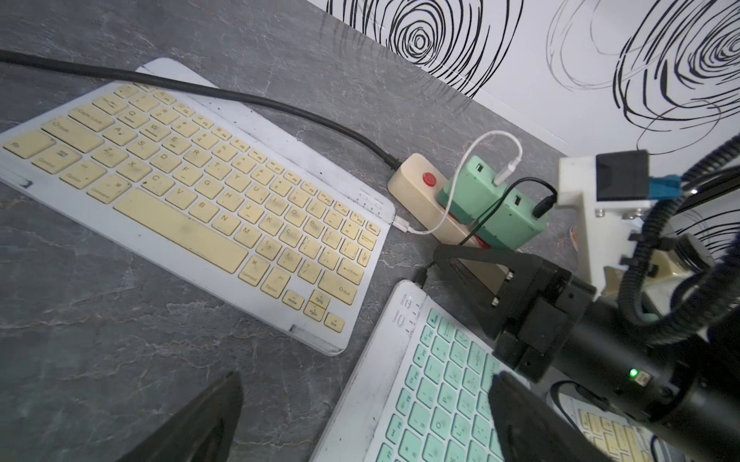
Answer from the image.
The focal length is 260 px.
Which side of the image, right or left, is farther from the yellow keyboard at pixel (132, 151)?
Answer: right
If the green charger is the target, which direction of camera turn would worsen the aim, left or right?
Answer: left
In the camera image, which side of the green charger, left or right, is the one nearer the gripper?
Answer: left
